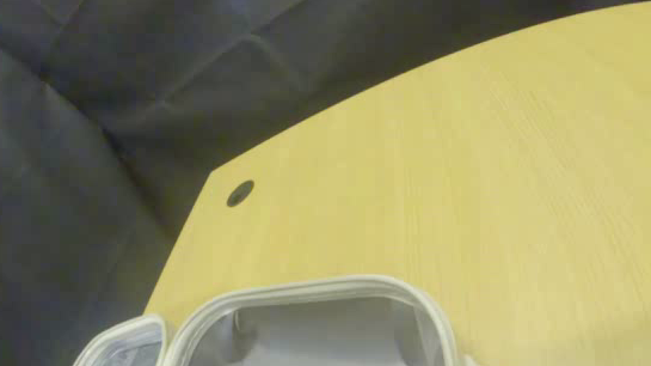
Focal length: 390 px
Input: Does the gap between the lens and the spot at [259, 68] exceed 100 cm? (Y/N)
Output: N.
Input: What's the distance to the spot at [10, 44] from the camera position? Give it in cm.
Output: It's 62.3 cm away.
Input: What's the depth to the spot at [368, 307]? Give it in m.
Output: 0.208 m.
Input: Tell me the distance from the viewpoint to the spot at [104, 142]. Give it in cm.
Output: I'd estimate 91.5 cm.
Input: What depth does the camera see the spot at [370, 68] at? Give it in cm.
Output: 71.9 cm.
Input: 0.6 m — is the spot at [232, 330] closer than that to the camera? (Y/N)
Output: Y.
